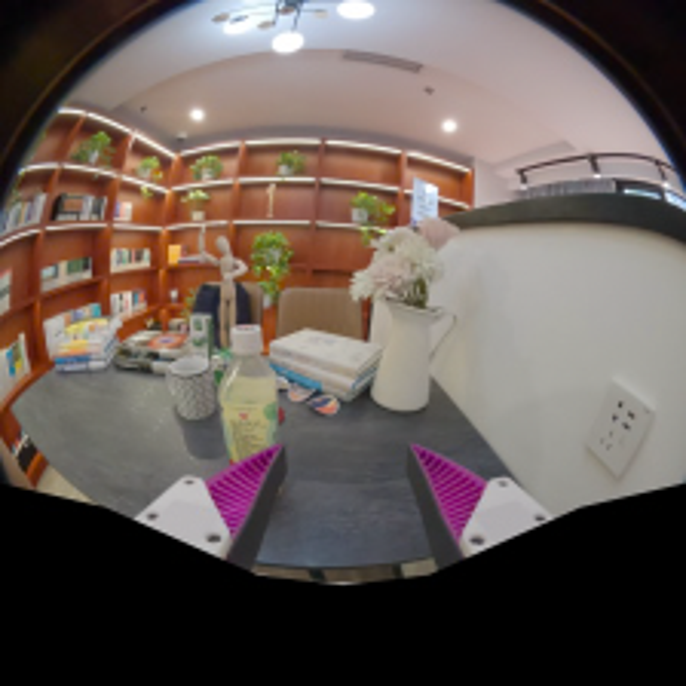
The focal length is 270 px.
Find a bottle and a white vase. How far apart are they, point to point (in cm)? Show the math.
Bottle: at (249, 396), depth ≈ 23.4 cm
White vase: at (402, 381), depth ≈ 51.0 cm
Gap across the image ≈ 20.3 cm
Depth gap = 51.0 − 23.4 = 27.6 cm
Distance = √(gap across the image² + depth gap²) = √(20.3² + 27.6²) = 34.3 cm
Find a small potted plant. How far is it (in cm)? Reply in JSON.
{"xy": [274, 252], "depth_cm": 235.3}
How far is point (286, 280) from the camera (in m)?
2.580
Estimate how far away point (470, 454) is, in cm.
38.5
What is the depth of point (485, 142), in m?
1.771
